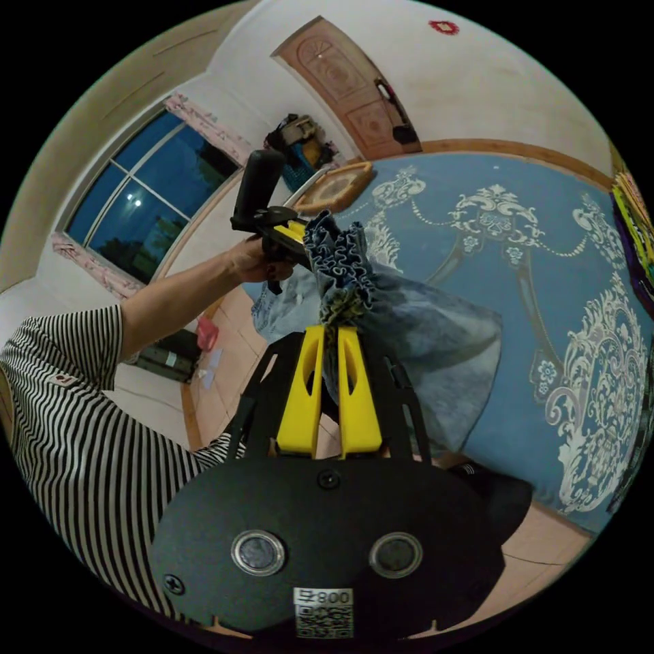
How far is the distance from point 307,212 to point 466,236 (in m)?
0.909

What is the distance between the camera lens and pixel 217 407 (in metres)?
2.053

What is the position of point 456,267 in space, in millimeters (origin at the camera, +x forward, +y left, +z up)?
(430, -342, 178)

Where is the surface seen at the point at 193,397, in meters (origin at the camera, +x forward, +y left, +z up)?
(2.595, 2.266, -1.065)

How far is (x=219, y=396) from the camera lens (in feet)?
6.897

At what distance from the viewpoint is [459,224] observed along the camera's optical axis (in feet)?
1.531

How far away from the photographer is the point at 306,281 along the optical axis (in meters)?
0.671

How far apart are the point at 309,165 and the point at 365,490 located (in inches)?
152.13

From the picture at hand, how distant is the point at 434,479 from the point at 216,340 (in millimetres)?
3287

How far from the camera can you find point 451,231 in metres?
0.476

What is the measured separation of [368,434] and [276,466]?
3.3 centimetres

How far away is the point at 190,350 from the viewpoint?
283.8 cm

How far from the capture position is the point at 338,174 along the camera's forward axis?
1.004 m

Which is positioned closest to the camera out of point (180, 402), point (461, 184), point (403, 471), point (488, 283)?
point (403, 471)

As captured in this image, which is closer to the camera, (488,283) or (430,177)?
(488,283)

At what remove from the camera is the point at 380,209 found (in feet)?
2.330

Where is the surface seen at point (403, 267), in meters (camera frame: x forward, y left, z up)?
(0.531, -0.225, 0.199)

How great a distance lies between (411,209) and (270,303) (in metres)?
0.671

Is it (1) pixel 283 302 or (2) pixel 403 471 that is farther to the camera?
(1) pixel 283 302

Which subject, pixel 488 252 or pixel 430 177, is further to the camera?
pixel 430 177

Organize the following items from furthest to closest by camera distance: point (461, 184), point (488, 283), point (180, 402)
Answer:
point (180, 402) > point (461, 184) > point (488, 283)

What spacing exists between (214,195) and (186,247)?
1083 millimetres

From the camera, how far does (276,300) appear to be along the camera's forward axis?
2.316 ft
